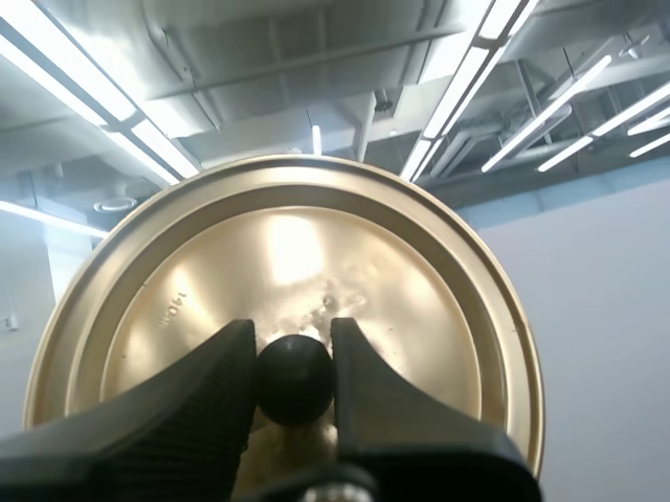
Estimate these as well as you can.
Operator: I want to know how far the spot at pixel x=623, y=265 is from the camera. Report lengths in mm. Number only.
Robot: 482
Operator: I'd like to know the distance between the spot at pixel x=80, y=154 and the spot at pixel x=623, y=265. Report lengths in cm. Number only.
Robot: 296.3
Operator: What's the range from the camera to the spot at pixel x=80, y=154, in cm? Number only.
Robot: 256.9
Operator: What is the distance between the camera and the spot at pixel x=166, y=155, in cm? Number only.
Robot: 253.9
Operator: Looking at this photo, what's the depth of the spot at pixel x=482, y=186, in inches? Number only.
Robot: 201.3
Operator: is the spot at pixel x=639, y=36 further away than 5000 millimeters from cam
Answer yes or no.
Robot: no
